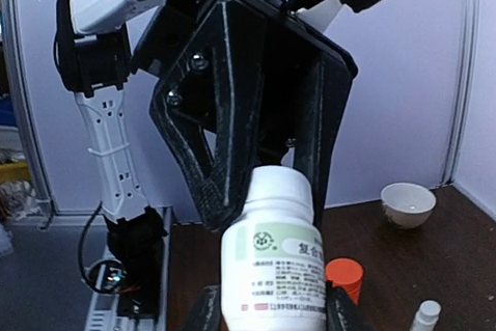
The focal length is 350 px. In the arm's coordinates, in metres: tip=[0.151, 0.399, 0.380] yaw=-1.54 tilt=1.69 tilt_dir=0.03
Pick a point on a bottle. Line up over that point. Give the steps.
Bottle: pixel (274, 272)
Going straight down, the gripper lands at: (274, 302)
Gap right in the picture: about -0.001 m
Gap up in the picture: about -0.007 m (measured in the arm's xy plane; from this camera angle, the point appears above the landing spot)
Picture right, in the arm's axes = (cos(yaw), sin(yaw)) = (cos(-1.54), sin(-1.54)) = (0.031, -1.000)
Picture up, in the arm's axes = (-sin(yaw), cos(yaw)) = (1.000, 0.031)
Move = gap right * picture right + gap up * picture up = -0.001 * (0.031, -1.000) + (-0.007) * (1.000, 0.031) = (-0.007, 0.001) m
New position = tip + move = (0.151, 0.399) + (-0.007, 0.001) = (0.144, 0.400) m
Length of the move = sqrt((-0.007)^2 + 0.001^2) = 0.007 m
Lined up before the move (within 0.02 m)? 0.007 < 0.02, so yes
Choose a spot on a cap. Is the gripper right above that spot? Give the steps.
Cap: pixel (425, 319)
Going straight down, the gripper lands at: (274, 302)
Gap right in the picture: about 0.220 m
Gap up in the picture: about 0.229 m (measured in the arm's xy plane; from this camera angle, the point appears below the landing spot)
Picture right, in the arm's axes = (cos(yaw), sin(yaw)) = (cos(-1.54), sin(-1.54)) = (0.031, -1.000)
Picture up, in the arm's axes = (-sin(yaw), cos(yaw)) = (1.000, 0.031)
Move = gap right * picture right + gap up * picture up = 0.220 * (0.031, -1.000) + 0.229 * (1.000, 0.031) = (0.236, -0.213) m
New position = tip + move = (0.151, 0.399) + (0.236, -0.213) = (0.387, 0.186) m
Length of the move = sqrt(0.236^2 + (-0.213)^2) = 0.318 m
Lined up (within 0.02 m)? 0.318 >= 0.02, so no
